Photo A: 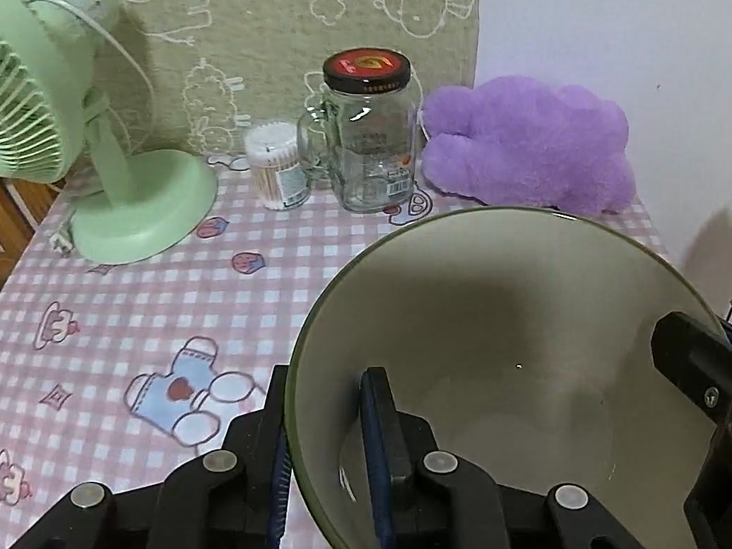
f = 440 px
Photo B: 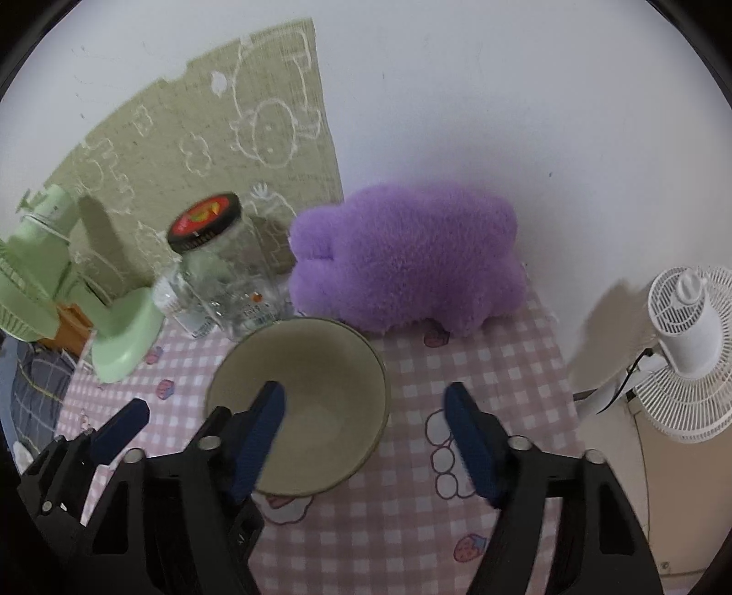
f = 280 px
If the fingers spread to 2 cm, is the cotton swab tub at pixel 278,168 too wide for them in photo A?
yes

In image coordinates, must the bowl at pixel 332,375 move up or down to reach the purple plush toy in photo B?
up

